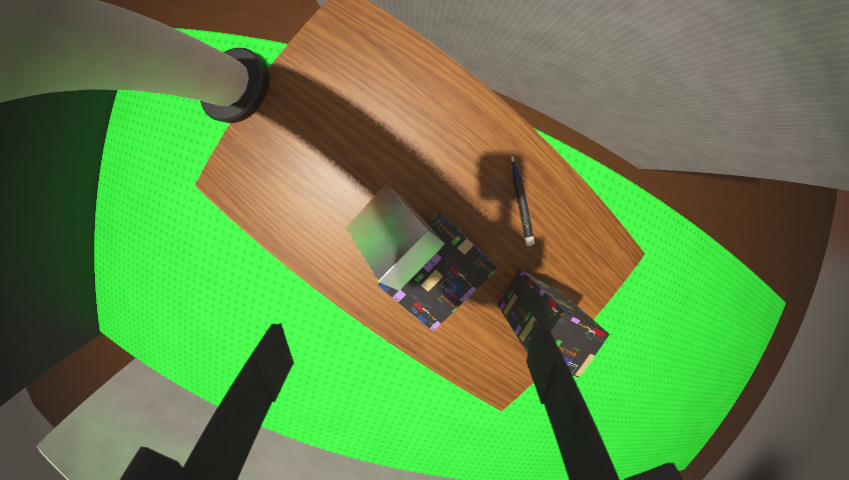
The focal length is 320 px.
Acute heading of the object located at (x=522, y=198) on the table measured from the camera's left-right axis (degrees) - 75 degrees
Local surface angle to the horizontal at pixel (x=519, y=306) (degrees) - 90 degrees
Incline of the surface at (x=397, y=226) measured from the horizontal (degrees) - 49 degrees
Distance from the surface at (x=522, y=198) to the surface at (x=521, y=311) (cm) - 12.0 cm
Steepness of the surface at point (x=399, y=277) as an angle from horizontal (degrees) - 41 degrees
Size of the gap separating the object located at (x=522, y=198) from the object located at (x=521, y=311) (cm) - 2.9 cm
